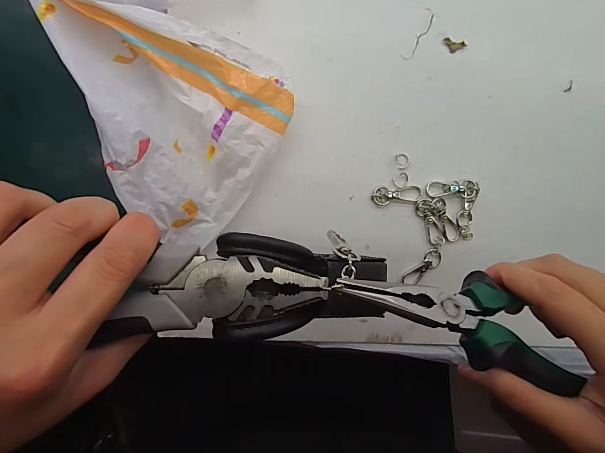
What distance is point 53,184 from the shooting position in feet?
0.900

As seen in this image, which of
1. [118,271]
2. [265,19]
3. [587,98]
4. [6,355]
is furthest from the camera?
[587,98]

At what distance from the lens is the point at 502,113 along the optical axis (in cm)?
28.0

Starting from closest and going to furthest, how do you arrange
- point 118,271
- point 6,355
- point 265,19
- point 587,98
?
point 6,355
point 118,271
point 265,19
point 587,98

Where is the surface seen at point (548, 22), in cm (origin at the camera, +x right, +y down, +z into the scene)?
(19.4, -16.1, 26.8)

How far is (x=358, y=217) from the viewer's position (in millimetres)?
276

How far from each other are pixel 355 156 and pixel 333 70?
0.067m

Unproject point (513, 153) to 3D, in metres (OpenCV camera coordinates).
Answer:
(0.177, -0.061, 0.285)

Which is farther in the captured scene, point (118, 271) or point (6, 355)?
point (118, 271)

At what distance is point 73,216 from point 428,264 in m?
0.245

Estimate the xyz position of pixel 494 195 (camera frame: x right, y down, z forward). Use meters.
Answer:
(0.160, -0.026, 0.283)

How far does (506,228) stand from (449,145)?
0.288 feet

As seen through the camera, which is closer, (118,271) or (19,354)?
(19,354)

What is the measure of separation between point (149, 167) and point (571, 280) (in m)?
0.260

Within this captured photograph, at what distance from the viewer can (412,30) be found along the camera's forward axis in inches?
10.38

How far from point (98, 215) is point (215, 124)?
117 millimetres

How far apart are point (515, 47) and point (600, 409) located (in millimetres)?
256

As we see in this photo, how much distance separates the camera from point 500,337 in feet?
0.534

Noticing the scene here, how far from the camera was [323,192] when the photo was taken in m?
0.272

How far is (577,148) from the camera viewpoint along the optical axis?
11.46 inches

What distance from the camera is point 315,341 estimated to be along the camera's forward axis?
0.926ft

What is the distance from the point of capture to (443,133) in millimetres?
276
